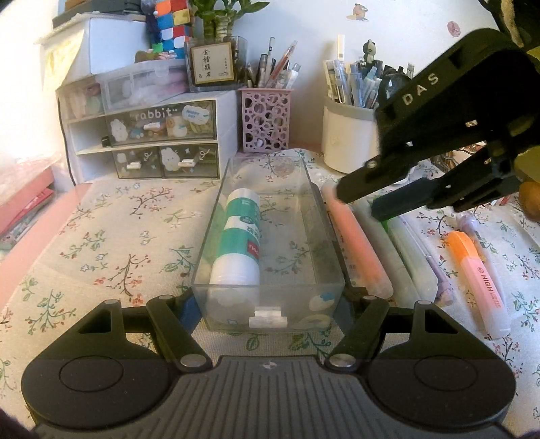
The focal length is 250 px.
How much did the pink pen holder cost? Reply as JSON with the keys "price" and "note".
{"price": null, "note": "The photo does not show what the pen holder cost."}
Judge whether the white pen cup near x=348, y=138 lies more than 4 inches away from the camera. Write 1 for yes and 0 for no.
1
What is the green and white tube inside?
A clear plastic container
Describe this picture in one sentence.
A black gripper reaches over a table with a floral covering, where stationery, pen holders and a small set of drawers are laid out.
